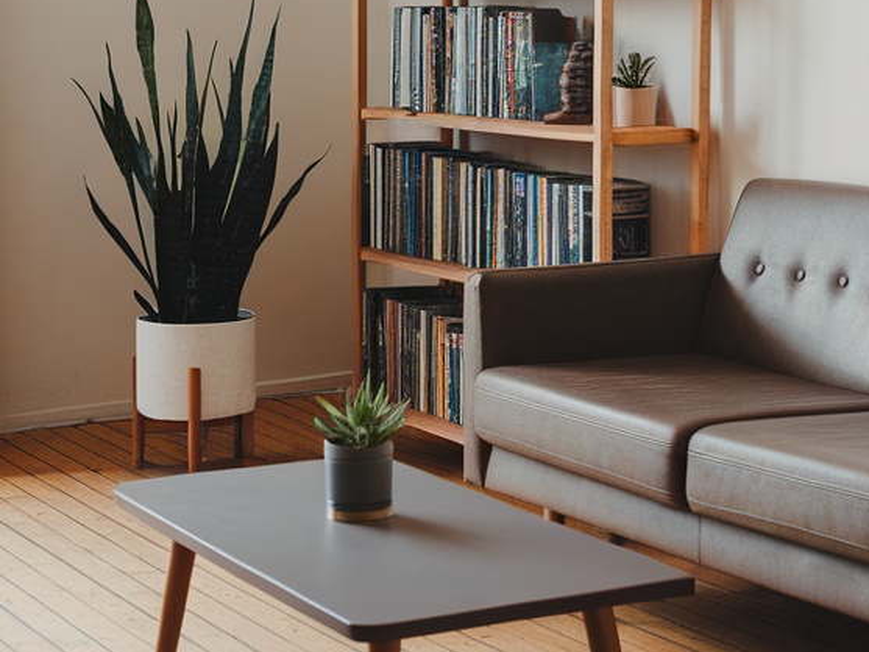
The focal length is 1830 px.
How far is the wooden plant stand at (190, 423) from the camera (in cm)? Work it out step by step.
Edges: (130, 416), (254, 416)
Real size ≈ 31.1 cm
Size in the image = 254 - 130 = 124 px
Distance = focal length * real size / size in the image = 1830 * 31.1 / 124 = 459.0 cm
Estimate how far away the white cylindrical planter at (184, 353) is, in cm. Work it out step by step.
Edges: (134, 363), (255, 363)
Real size ≈ 30.1 cm
Size in the image = 255 - 134 = 121 px
Distance = focal length * real size / size in the image = 1830 * 30.1 / 121 = 455.2 cm
